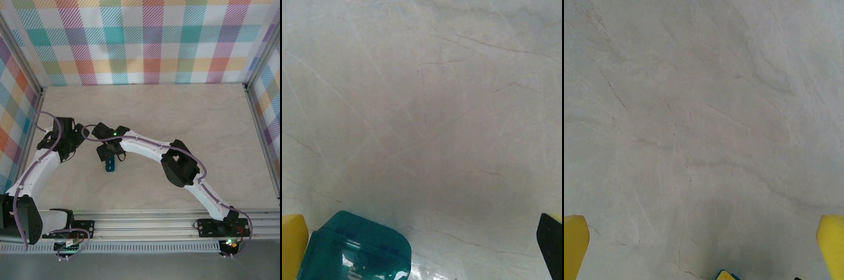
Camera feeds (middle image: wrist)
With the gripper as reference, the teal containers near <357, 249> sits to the left.
